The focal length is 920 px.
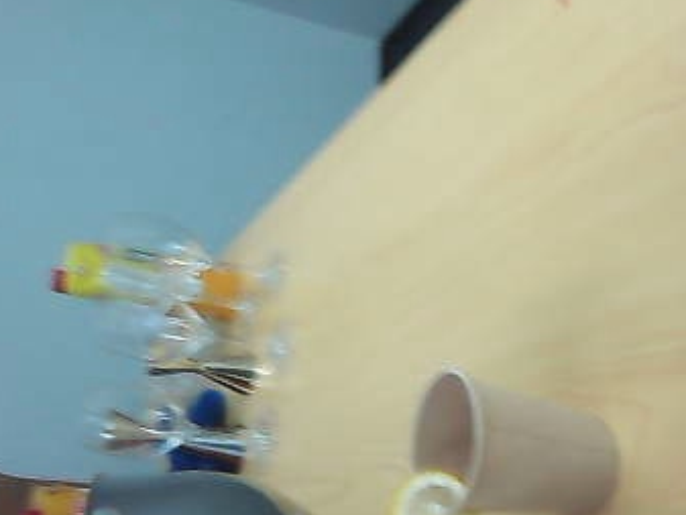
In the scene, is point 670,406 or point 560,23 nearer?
point 670,406

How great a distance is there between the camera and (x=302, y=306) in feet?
3.401

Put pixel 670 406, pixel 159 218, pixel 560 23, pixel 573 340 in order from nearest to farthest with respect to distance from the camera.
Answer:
pixel 670 406, pixel 573 340, pixel 560 23, pixel 159 218

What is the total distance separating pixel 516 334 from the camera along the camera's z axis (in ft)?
2.081

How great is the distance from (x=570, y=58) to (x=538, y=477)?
0.939 feet

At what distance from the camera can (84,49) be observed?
7.571 ft

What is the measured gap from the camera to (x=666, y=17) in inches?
21.48

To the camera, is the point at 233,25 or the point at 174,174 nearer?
the point at 174,174

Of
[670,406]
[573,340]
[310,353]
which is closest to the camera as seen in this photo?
[670,406]

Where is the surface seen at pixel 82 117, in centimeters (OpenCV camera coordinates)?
(-64.8, -34.8, 225.3)

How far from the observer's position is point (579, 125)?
1.989 feet

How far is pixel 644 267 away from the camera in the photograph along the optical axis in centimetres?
52.9

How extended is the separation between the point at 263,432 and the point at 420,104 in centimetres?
44.7

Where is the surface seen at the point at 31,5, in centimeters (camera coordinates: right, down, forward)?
(-79.1, -64.0, 227.9)

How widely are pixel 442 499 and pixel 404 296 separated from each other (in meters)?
0.314

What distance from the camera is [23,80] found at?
221.1cm

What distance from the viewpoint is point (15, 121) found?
7.132 ft

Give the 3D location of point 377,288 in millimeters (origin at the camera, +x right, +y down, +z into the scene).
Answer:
(32, 28, 857)

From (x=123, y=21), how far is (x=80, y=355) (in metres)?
0.896

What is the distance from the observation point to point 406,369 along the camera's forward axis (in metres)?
0.772

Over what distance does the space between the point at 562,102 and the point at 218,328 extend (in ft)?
2.276

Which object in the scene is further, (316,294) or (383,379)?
(316,294)

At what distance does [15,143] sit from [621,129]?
6.112 feet
